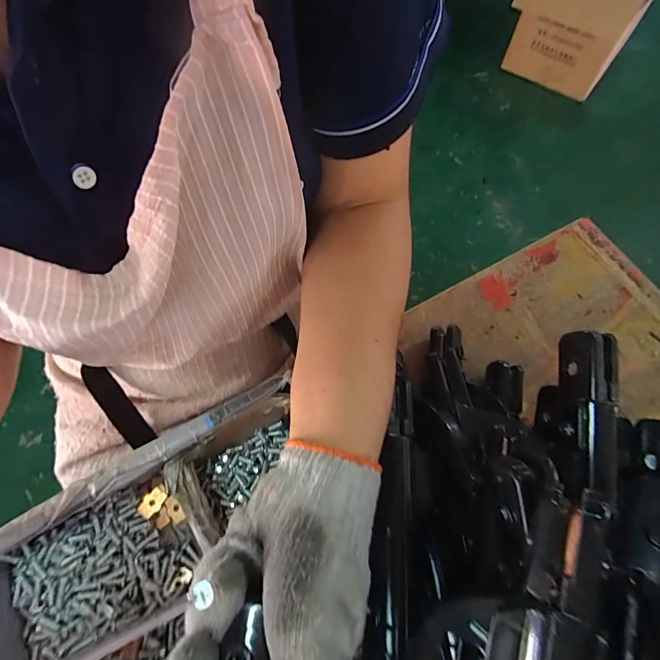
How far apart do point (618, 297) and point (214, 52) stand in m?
0.367

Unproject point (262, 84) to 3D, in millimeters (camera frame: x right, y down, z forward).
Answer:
(-29, -105, 169)

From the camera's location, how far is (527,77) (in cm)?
148.7

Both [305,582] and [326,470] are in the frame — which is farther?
[326,470]

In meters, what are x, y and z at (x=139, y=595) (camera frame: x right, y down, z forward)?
(-0.132, 0.184, 0.263)

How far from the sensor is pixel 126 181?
0.624 feet

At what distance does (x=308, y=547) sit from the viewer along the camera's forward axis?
0.164 meters

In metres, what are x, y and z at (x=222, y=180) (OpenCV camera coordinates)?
(-0.054, -0.075, 0.198)

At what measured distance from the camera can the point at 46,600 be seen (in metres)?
0.256

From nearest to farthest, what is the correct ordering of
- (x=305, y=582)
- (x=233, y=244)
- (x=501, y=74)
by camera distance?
(x=305, y=582)
(x=233, y=244)
(x=501, y=74)

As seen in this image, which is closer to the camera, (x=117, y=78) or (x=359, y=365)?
(x=117, y=78)

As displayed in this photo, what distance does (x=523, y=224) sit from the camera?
51.39 inches

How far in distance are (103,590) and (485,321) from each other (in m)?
0.356

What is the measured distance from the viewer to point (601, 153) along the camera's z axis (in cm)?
140.7

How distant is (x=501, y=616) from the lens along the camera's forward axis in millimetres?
144

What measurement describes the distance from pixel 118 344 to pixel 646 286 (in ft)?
1.412

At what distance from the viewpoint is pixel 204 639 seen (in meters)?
0.166

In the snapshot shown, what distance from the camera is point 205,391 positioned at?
365mm

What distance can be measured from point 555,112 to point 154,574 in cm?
185.5

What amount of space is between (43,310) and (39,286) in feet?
0.039

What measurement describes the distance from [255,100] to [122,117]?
58 millimetres

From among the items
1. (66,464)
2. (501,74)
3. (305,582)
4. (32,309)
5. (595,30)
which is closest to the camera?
(305,582)

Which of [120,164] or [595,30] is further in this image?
[595,30]
